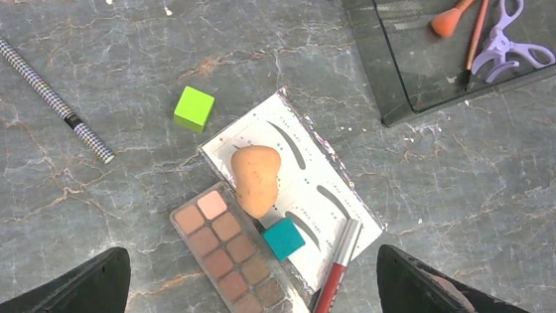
To get the lilac plastic scissors out of the picture by the shortest sideways route, do I slide it left or right?
a. right b. left

a

If you nudge a selection box from the wider palette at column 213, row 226 to the lilac plastic scissors on this image using arrow keys, do you press right or left?
a. left b. right

b

